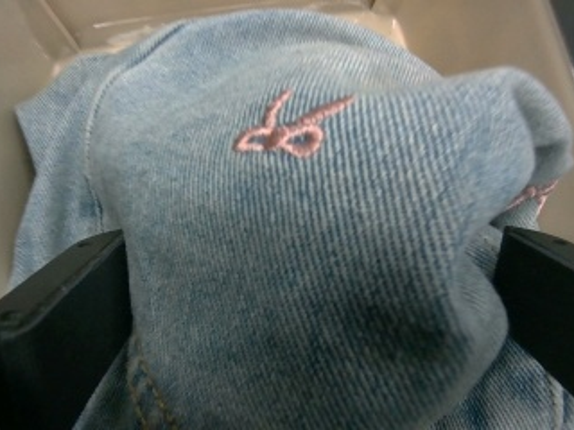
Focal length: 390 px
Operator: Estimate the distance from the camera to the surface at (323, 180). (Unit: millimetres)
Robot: 61 millimeters
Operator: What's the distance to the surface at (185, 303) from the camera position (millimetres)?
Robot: 72 millimeters
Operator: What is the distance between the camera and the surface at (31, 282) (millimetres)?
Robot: 65 millimeters
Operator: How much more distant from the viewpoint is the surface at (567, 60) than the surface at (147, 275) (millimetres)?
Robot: 43 millimeters
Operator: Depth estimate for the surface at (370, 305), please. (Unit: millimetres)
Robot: 60 millimeters
